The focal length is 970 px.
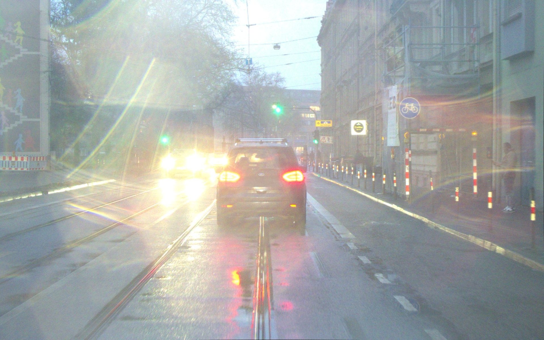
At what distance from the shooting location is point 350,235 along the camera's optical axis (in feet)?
60.6

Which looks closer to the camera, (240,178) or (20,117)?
(240,178)

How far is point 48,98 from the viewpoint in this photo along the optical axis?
61862 millimetres

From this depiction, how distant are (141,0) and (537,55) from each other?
34.9m

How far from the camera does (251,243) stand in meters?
18.9

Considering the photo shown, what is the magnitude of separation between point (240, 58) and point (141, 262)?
31.8m

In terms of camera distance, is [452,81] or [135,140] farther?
[135,140]

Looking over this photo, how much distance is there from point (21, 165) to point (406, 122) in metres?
36.6

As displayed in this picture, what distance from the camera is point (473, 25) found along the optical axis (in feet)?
108

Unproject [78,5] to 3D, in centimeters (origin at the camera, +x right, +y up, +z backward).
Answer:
(-1125, 939, -5710)

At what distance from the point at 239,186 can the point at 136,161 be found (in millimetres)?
43134

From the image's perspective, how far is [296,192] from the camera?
18899 mm

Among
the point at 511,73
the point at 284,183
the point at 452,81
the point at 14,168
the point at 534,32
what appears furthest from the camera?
the point at 14,168

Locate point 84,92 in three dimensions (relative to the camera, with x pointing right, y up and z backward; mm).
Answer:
(-11094, 4386, -58101)

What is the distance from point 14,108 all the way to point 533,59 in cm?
4318

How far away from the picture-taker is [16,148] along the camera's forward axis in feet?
202

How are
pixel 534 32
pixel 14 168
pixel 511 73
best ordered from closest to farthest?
pixel 534 32 < pixel 511 73 < pixel 14 168

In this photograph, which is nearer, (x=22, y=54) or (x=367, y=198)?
(x=367, y=198)

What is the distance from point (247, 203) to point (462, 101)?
15.8m

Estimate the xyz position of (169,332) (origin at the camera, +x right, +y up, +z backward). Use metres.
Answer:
(-0.85, -1.39, -8.21)

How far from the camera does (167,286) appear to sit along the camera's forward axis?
11.1 metres

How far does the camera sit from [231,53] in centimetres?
4469

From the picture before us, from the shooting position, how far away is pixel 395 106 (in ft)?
90.2
